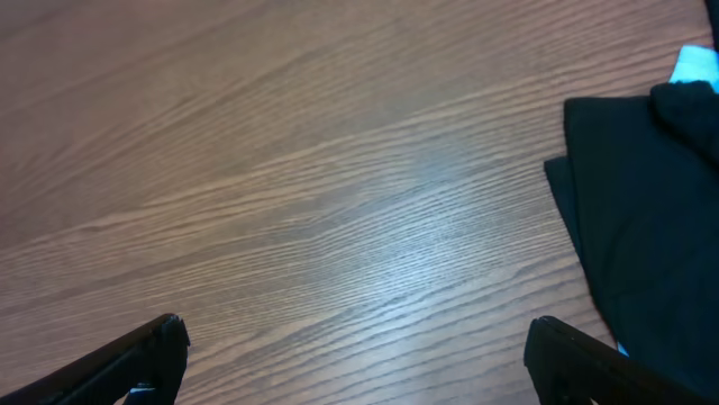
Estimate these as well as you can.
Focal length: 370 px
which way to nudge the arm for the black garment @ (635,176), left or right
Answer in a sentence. It's right for the black garment @ (635,176).
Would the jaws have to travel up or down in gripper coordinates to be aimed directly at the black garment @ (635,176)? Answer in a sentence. Shift down.
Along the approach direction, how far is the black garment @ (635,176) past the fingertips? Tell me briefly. Close to 197 millimeters.
